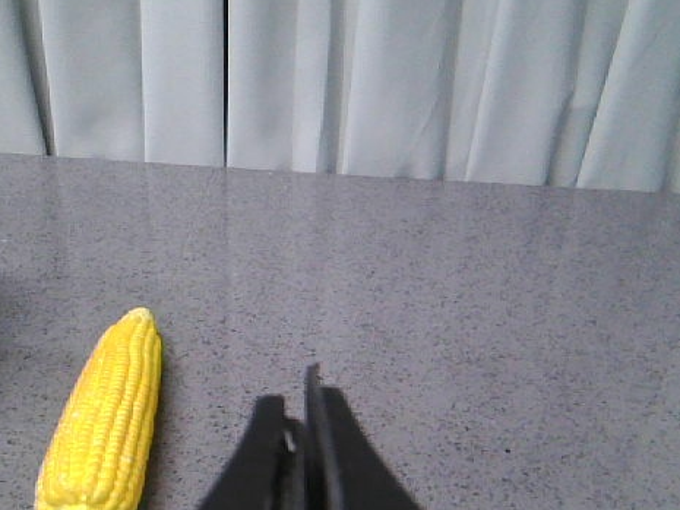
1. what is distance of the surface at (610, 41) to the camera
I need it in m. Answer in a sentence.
The surface at (610, 41) sits about 0.74 meters away.
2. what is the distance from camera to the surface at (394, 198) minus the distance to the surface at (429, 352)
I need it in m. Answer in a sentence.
The gap is 0.24 meters.
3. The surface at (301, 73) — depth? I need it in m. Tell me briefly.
Estimated at 0.74 meters.
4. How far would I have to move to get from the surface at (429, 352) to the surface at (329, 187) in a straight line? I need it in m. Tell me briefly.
About 0.29 meters apart.
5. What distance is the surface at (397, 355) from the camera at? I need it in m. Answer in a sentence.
The surface at (397, 355) sits about 0.52 meters away.
